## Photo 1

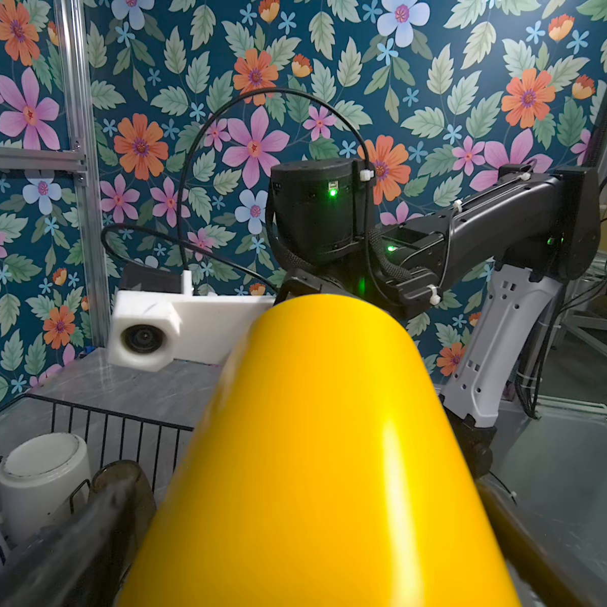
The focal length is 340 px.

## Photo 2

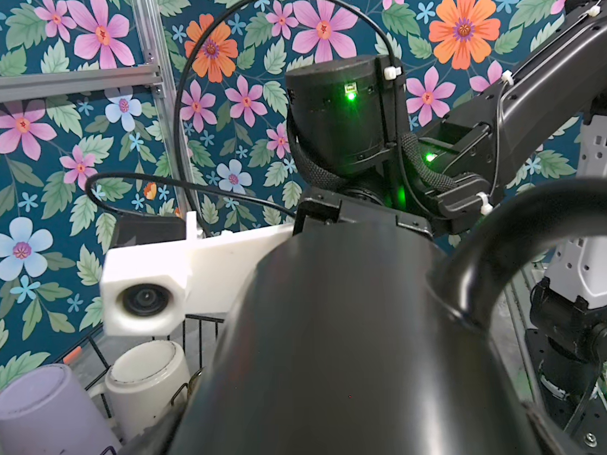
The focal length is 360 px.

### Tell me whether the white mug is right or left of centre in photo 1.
left

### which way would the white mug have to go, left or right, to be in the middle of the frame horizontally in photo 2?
right

